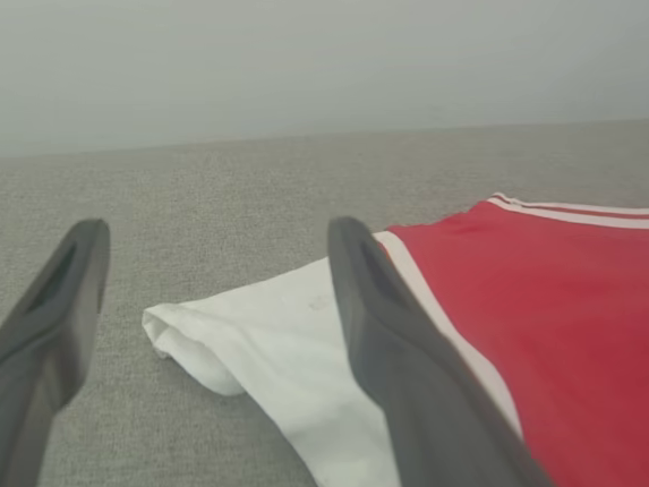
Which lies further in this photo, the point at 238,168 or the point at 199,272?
the point at 238,168

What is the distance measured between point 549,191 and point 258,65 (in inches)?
11.83

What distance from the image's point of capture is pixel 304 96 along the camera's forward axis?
56.2 centimetres

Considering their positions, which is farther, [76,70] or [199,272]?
[76,70]

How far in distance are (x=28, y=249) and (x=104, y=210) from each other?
0.051 metres

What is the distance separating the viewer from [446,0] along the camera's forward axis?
0.541 metres

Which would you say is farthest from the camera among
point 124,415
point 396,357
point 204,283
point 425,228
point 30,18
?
point 30,18

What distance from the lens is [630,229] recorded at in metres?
0.319

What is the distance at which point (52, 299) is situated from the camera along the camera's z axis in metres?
0.079

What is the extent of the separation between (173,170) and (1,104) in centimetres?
25.9

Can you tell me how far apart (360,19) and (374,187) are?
0.834ft

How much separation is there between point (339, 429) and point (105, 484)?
0.265 ft

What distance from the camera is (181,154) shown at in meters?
0.388

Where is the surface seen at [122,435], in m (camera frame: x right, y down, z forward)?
(-0.073, 0.070, 0.198)

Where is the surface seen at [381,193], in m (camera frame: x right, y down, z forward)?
(0.033, -0.031, 0.344)

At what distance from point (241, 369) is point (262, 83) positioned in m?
0.404

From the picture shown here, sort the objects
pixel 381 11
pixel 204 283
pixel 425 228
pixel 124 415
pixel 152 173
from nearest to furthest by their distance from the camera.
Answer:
pixel 124 415, pixel 204 283, pixel 425 228, pixel 152 173, pixel 381 11

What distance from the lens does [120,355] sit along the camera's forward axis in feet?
0.742

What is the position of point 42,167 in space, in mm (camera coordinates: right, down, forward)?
(-197, -53, 362)

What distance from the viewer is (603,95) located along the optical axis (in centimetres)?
65.0

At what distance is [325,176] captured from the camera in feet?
1.192

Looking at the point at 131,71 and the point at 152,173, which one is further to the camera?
the point at 131,71

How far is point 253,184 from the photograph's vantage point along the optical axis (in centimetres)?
34.9
